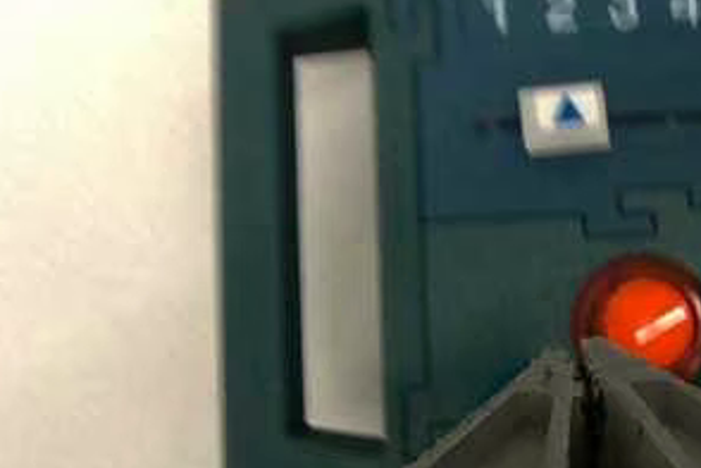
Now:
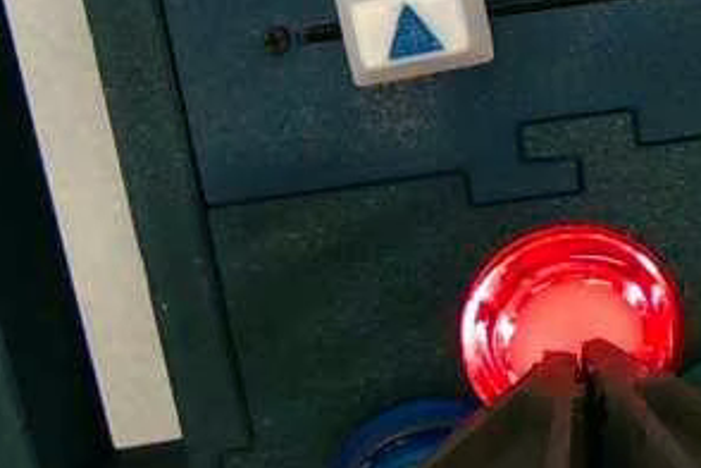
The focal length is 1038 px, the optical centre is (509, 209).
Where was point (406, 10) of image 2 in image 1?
[566, 98]
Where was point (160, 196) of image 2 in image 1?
[397, 212]
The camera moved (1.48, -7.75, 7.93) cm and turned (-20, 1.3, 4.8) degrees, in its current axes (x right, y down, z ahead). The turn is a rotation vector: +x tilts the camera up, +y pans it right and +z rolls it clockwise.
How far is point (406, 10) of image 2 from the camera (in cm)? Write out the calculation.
In image 1: (566, 98)
Lens distortion: small
Without the rotation = (566, 98) rotated by (20, -1.3, -4.8) degrees = (520, -303)
Shift in y = -303 - 10 = -313 px
Pixels from centre = -303 - 209 = -512 px
Depth = (focal length * move down - pixels from centre * move ahead) / shift = (1038 * (-7.75) - (-512) * 7.93) / (-313) = (-8044.5 - (-4060.16)) / (-313) = -3984.34 / (-313) = 12.7 cm
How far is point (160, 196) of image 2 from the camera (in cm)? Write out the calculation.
In image 1: (397, 212)
Lens distortion: small
Without the rotation = (397, 212) rotated by (20, -1.3, -4.8) degrees = (350, -154)
Shift in y = -154 - 196 = -350 px
Pixels from centre = -154 - 209 = -363 px
Depth = (focal length * move down - pixels from centre * move ahead) / shift = (1038 * (-7.75) - (-363) * 7.93) / (-350) = (-8044.5 - (-2878.59)) / (-350) = -5165.91 / (-350) = 14.8 cm
